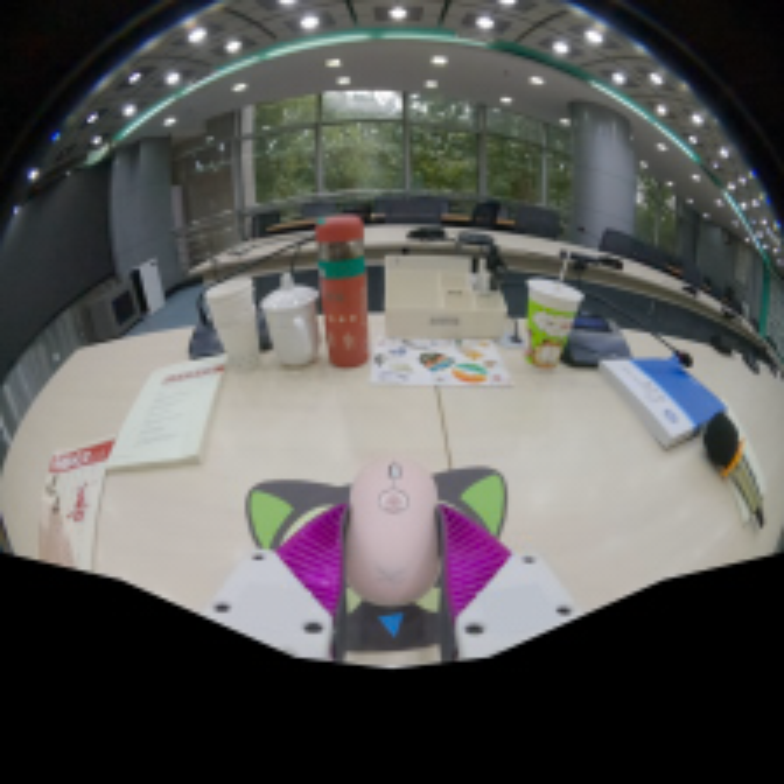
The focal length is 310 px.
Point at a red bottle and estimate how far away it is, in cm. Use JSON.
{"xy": [341, 239], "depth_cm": 35.7}
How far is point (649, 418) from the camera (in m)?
0.33
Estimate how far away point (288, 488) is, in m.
0.28
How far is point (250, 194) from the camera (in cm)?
380.5
